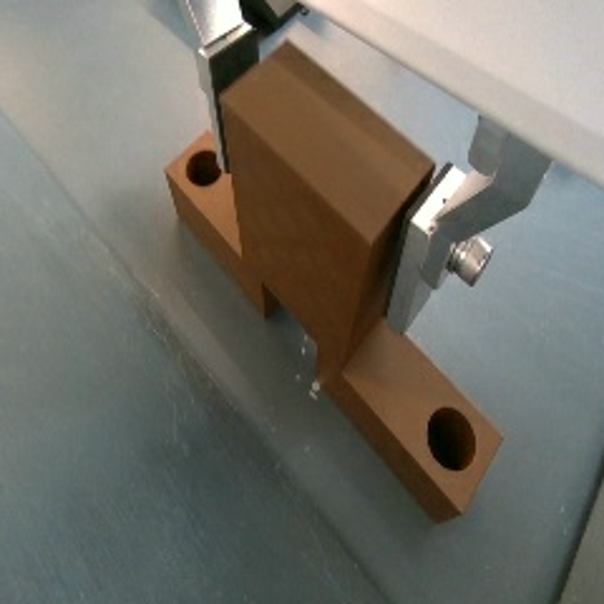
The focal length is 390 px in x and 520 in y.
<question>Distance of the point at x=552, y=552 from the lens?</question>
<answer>In camera coordinates, the point at x=552, y=552 has a depth of 170 millimeters.</answer>
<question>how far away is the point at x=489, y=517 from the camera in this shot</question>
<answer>The point at x=489, y=517 sits 174 millimeters from the camera.</answer>
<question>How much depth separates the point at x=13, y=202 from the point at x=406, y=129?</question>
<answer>How much farther the point at x=406, y=129 is than the point at x=13, y=202 from the camera: 69 millimeters.</answer>
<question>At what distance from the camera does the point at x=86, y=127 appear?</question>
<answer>In this image, the depth of the point at x=86, y=127 is roughly 251 millimeters.</answer>
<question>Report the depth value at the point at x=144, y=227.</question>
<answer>The estimated depth of the point at x=144, y=227 from the camera is 224 millimeters.</answer>
